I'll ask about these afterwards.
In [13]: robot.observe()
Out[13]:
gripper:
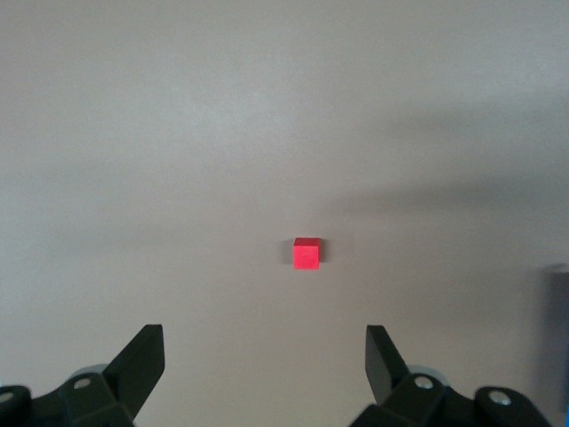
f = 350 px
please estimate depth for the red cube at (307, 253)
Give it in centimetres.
Close to 46.1 cm.
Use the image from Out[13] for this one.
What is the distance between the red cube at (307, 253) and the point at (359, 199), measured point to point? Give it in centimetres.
Straight line: 10.0 cm.
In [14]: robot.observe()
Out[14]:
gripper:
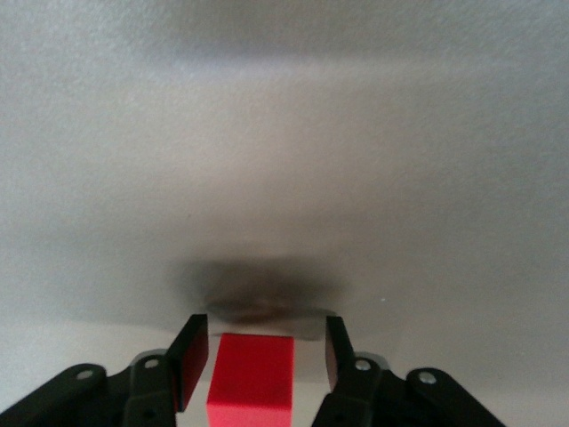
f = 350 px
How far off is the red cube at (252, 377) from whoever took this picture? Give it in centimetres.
Its depth is about 13.6 cm.
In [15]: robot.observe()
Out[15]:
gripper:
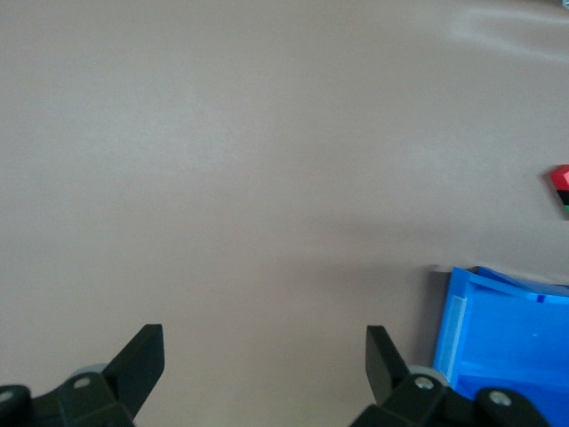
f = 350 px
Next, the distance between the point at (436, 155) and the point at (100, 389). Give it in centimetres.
That's roughly 62.3 cm.
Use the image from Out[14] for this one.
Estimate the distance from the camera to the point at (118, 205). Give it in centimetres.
The point at (118, 205) sits about 12.5 cm away.
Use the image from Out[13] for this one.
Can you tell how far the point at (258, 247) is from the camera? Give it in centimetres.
It's about 48.9 cm away.
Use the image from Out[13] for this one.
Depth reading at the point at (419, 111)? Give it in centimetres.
The depth is 41.6 cm.
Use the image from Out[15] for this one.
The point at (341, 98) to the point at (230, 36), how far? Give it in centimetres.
About 21.5 cm.
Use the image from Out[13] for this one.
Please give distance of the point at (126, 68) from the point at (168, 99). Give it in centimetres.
Around 6.7 cm, point to point.
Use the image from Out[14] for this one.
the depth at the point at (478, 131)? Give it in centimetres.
Roughly 10.5 cm from the viewpoint.
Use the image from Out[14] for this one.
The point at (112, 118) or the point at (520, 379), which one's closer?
That would be the point at (112, 118).
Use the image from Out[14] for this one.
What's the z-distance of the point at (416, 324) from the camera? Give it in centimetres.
Looks like 15.1 cm.
